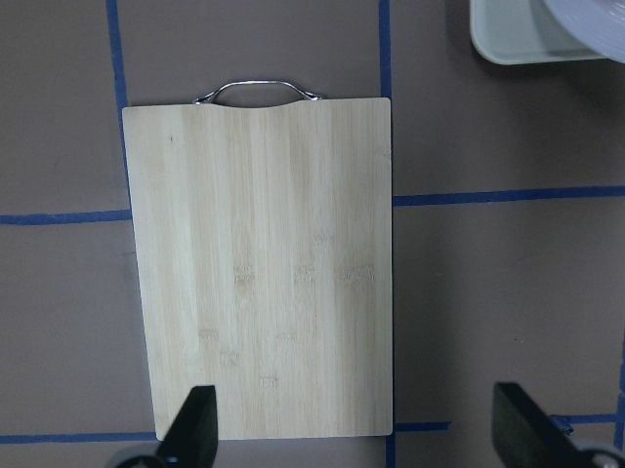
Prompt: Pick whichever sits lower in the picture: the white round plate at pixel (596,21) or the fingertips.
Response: the fingertips

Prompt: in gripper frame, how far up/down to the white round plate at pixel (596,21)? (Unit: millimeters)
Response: 220 millimeters up

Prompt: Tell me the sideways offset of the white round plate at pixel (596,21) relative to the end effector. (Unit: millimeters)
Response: 234 millimeters right

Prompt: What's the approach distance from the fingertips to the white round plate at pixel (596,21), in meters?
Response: 0.256 meters

